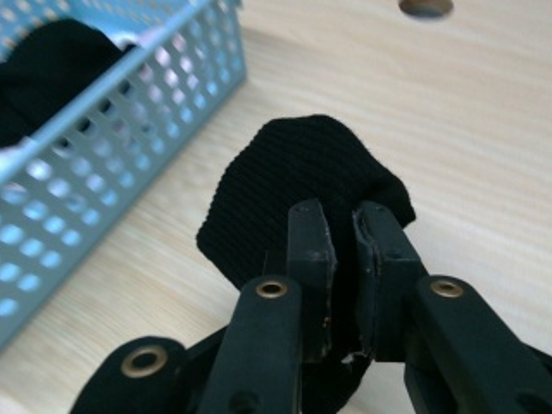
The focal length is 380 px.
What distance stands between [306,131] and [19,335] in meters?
0.201

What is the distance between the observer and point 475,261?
0.675ft

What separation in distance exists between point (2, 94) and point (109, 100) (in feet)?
0.267

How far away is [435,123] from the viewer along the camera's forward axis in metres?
0.261

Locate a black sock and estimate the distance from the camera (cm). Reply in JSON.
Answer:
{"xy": [301, 185], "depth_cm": 11.9}

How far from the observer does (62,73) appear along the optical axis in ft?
0.777

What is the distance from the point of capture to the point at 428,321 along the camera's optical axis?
0.062 m

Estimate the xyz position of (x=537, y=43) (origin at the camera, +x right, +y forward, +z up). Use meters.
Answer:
(0.215, 0.292, 0.135)

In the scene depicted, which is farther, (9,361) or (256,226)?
(9,361)

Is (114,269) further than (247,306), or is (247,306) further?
(114,269)

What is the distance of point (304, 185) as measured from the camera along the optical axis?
0.117 meters

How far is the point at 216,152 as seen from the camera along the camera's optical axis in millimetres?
269

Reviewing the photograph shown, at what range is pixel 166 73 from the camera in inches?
8.87

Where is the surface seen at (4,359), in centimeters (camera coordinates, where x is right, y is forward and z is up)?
(-14.5, 21.1, -8.2)

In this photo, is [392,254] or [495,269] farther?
[495,269]

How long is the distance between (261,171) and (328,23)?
25.7 centimetres

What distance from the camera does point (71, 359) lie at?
20.7 cm

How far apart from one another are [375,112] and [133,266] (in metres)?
0.194
